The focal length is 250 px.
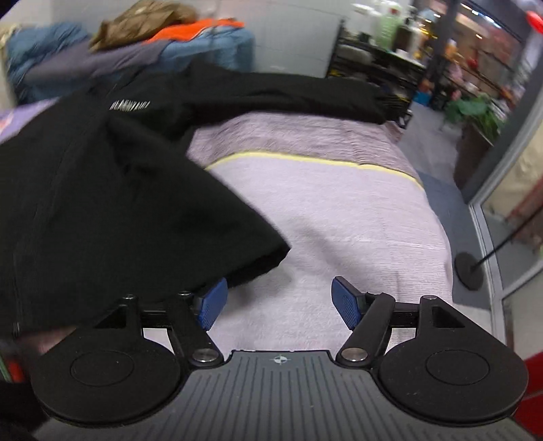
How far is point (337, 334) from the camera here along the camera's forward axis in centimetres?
20.5

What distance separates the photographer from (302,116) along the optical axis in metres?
0.384

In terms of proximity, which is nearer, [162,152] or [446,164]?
[162,152]

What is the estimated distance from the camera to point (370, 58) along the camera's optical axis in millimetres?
723

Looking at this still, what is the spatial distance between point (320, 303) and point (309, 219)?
8.2 centimetres

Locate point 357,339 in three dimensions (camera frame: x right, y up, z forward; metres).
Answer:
(0.022, -0.033, 0.065)

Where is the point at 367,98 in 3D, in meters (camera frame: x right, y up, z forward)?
(0.158, 0.222, 0.403)

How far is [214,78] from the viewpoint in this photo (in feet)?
1.463

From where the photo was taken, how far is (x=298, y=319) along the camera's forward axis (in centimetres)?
21.1

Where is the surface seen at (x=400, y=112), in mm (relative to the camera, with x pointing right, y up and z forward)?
(231, 210, 415)

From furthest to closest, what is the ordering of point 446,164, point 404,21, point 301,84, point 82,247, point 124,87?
1. point 446,164
2. point 404,21
3. point 124,87
4. point 301,84
5. point 82,247

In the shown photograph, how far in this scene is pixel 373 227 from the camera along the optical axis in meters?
0.256

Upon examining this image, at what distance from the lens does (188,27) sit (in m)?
0.807

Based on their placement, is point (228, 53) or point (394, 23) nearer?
point (394, 23)

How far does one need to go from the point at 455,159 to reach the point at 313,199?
281.8cm

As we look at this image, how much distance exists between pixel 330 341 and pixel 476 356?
17.1 centimetres

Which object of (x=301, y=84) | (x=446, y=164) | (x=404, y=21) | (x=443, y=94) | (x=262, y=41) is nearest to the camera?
(x=301, y=84)

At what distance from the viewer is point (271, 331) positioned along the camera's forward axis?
0.675 feet

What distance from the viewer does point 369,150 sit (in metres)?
0.350

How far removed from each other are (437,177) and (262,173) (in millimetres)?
2153

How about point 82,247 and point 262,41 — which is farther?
point 262,41

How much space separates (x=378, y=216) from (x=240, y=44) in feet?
3.527

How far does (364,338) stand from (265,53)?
1.590 metres
